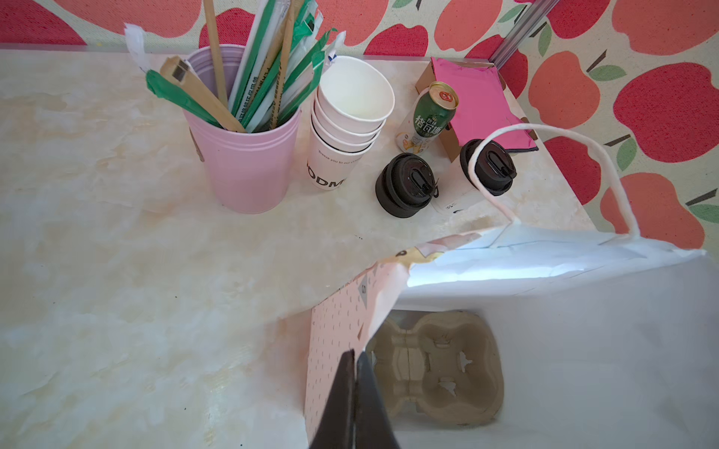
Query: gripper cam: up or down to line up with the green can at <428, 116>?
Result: Camera frame says up.
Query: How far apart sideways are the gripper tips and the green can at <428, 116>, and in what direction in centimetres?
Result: Should be 12.5 cm to the right.
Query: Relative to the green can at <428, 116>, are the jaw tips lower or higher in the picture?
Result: In the picture, the jaw tips appear lower than the green can at <428, 116>.
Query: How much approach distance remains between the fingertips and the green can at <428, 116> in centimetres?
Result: Approx. 36.8 cm.
